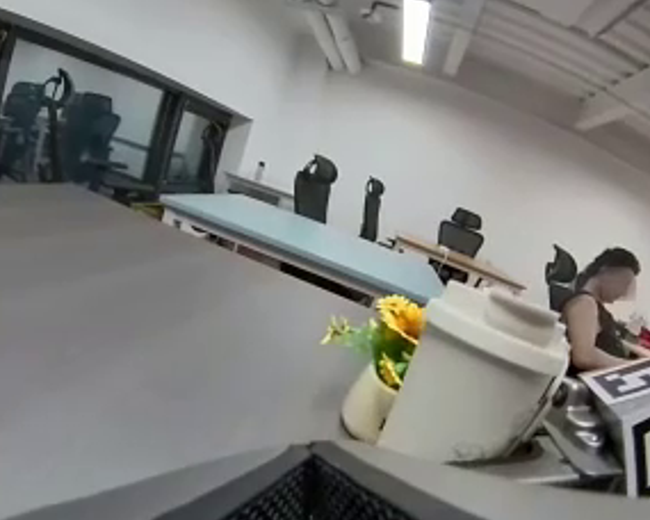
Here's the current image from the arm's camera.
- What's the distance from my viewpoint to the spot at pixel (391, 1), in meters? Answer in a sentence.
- It's about 3.02 m away.
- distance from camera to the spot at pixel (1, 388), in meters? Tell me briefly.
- 0.24 m.
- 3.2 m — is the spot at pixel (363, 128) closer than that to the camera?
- No.
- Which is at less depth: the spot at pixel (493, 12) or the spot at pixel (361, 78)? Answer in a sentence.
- The spot at pixel (493, 12) is closest.
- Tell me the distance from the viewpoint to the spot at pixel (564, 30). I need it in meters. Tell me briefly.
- Roughly 2.30 m from the viewpoint.
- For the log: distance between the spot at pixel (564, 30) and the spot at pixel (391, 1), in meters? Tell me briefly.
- roughly 1.68 m
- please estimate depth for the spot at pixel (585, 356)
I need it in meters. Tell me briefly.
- 1.18 m from the camera.
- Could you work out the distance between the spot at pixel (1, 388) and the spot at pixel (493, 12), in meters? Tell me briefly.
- Somewhere around 3.76 m.
